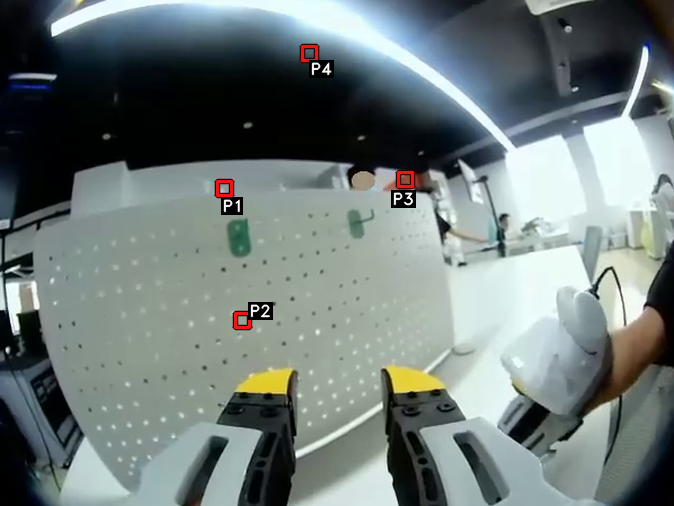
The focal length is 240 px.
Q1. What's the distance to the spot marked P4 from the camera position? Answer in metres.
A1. 1.66 m

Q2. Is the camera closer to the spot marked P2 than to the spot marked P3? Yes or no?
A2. Yes

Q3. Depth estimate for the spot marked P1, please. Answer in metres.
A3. 2.54 m

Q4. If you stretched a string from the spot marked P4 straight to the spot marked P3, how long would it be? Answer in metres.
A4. 3.01 m

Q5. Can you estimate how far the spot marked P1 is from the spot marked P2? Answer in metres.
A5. 2.72 m

